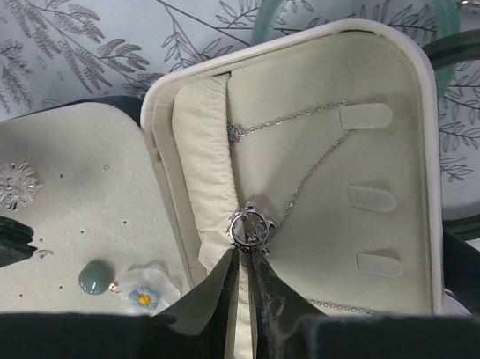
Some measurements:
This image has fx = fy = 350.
1. Scanning the gripper right-to-left across the camera view, does it line up with the grey-blue bead near (96, 277) after or before crossing where it is now? Answer in JSON.
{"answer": "after"}
2. If you swept your gaze across the photo from one side edge to the other, which edge, right or left, should you start from to reach the sparkly flower near (147, 290) as late as possible? Answer in JSON.
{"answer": "right"}
3. Scanning the camera image from right to left, does the sparkly flower near (147, 290) show up earlier than the gripper? Answer in JSON.
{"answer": "no"}
